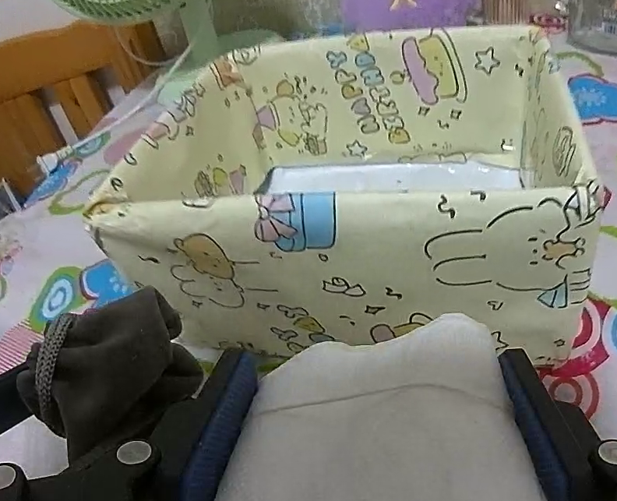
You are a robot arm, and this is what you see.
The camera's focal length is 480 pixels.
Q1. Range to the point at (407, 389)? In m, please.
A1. The point at (407, 389) sits about 0.098 metres away.

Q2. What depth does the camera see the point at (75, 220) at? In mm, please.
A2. Around 386 millimetres.

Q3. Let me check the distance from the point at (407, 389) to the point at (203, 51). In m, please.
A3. Best guess: 0.513 metres.

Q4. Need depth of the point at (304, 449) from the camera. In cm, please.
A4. That's 8.7 centimetres.

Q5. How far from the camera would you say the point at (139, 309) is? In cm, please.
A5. About 13.9 centimetres.

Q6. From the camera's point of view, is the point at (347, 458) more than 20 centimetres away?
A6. No

